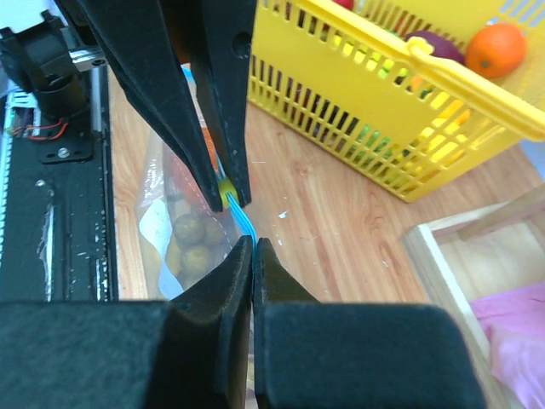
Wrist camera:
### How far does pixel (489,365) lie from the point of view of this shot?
37 cm.

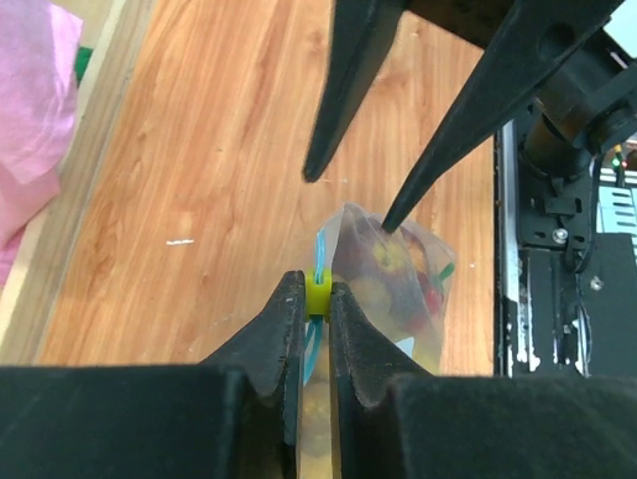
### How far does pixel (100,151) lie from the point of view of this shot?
50 cm.

